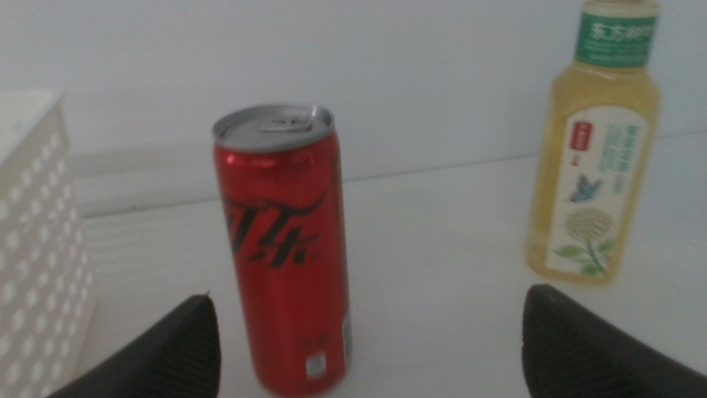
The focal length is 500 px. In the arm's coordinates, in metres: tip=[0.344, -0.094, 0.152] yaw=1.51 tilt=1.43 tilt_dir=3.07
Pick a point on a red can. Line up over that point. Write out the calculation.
Red can: at (285, 249)
Spot straight below the gripper: below the picture
Offset right in the picture ≈ -0.032 m
Offset up in the picture ≈ 0.086 m
Picture right, in the arm's axes = (cos(yaw), sin(yaw)) = (cos(1.51), sin(1.51)) = (0.061, 0.998)
Picture up, in the arm's axes = (-sin(yaw), cos(yaw)) = (-0.998, 0.061)
Move = offset right · picture right + offset up · picture up = -0.032 · (0.061, 0.998) + 0.086 · (-0.998, 0.061) = (-0.088, -0.027) m
New position = tip + move = (0.344, -0.094) + (-0.088, -0.027) = (0.256, -0.121) m
Distance to move = √((-0.088)² + (-0.027)²) = 0.092 m
Lined up before moving (within 0.02 m)? 0.092 ≥ 0.02, so no
